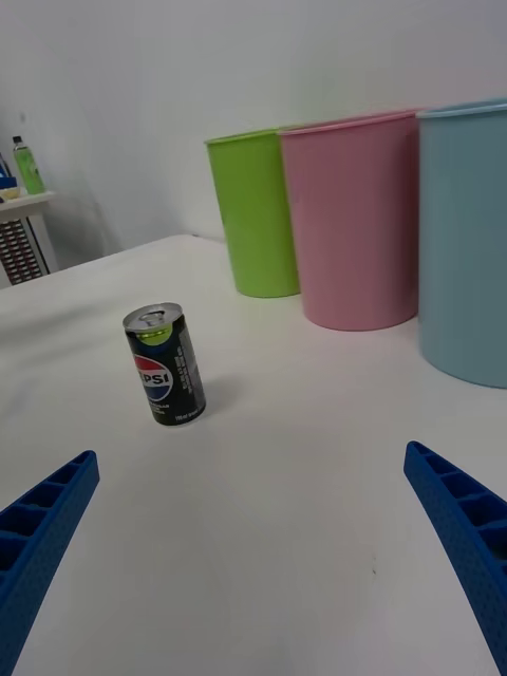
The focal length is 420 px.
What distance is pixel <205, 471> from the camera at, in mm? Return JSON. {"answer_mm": 328}
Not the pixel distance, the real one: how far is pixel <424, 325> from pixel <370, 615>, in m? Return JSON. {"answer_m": 0.270}
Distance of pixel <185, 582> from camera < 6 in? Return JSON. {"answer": false}
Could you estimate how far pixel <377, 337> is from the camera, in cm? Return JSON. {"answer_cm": 47.2}
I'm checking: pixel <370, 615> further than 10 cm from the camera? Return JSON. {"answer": true}
